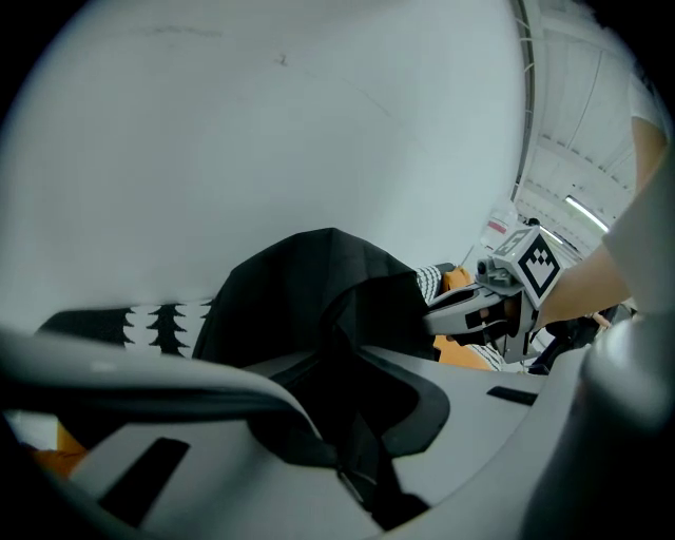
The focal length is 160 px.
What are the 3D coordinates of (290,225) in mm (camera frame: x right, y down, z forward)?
(-60, -56, 190)

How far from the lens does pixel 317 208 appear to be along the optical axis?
20.1 centimetres

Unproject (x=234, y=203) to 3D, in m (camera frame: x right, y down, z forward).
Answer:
(-0.106, -0.068, 0.139)

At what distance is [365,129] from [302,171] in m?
0.109

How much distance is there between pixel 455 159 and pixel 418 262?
352 mm

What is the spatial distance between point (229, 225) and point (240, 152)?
0.246 feet

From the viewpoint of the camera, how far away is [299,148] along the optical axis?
0.144 m

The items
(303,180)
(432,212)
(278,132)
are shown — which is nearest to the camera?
(278,132)

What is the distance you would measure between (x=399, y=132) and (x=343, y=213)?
0.547 ft

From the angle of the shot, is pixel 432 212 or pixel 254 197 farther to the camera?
pixel 432 212

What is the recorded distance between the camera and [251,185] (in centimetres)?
13.9

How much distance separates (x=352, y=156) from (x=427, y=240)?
41.6 cm

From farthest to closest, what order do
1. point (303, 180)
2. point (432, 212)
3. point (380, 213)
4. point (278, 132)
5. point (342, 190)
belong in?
point (432, 212) > point (380, 213) > point (342, 190) > point (303, 180) > point (278, 132)

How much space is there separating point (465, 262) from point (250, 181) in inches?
74.90

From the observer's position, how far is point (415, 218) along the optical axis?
1.192 ft

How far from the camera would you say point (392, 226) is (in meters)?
0.326

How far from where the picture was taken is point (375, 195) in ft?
0.819

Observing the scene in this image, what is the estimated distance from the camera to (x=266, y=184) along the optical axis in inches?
5.79

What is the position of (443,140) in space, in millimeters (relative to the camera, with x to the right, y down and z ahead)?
(240, -296, 266)

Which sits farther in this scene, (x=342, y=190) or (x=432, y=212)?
(x=432, y=212)

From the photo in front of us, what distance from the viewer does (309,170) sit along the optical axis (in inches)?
6.54

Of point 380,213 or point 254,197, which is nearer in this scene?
point 254,197

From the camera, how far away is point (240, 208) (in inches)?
5.73
